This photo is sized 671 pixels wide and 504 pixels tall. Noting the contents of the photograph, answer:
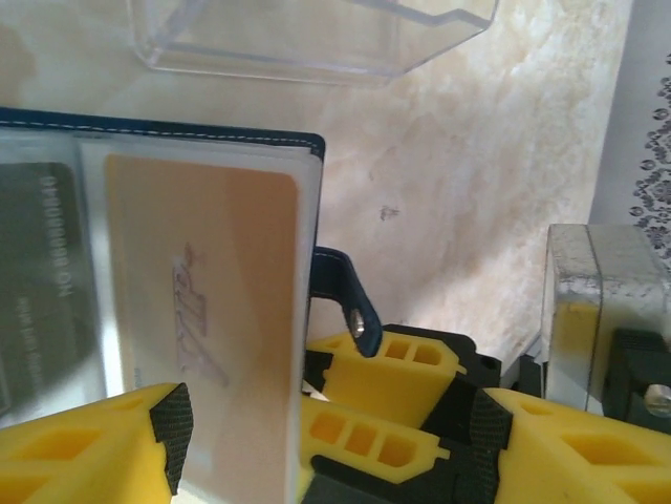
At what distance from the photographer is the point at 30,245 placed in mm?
87

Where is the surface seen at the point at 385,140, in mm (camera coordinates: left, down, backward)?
(-26, -52, -186)

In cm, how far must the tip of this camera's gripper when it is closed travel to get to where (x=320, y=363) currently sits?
7.2

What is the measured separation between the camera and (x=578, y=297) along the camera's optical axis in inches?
3.47

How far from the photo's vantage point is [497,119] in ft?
0.872

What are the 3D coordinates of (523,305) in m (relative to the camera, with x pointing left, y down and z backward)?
(-0.193, 0.049, -0.407)

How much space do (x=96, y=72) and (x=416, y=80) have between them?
141 mm

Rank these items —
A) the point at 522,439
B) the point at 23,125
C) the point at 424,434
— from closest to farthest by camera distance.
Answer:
the point at 522,439, the point at 23,125, the point at 424,434

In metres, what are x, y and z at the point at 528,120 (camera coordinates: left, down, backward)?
(-0.149, -0.101, -0.305)

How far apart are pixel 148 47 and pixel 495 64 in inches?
8.37

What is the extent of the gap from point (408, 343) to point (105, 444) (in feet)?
0.392

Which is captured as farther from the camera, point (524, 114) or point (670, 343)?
point (524, 114)

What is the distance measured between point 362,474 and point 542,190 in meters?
0.334

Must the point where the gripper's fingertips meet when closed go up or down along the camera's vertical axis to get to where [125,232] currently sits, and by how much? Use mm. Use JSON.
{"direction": "up", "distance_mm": 40}

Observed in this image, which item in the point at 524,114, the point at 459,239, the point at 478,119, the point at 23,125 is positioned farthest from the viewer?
the point at 524,114

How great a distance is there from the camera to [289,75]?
0.460ft

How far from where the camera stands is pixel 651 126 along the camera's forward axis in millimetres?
486

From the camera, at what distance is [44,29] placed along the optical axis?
9.0cm

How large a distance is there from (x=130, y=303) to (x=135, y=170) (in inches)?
1.35

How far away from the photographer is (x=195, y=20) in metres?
0.113

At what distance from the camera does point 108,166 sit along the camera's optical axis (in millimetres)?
95

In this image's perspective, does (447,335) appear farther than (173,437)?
Yes

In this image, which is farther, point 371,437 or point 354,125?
point 354,125

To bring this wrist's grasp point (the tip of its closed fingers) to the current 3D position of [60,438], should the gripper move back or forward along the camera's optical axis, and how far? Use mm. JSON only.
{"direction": "back", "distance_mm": 24}

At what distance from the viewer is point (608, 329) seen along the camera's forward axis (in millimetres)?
87

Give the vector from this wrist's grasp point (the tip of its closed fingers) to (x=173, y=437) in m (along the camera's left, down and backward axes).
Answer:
(0.033, 0.003, 0.009)

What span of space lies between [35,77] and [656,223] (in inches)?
25.07
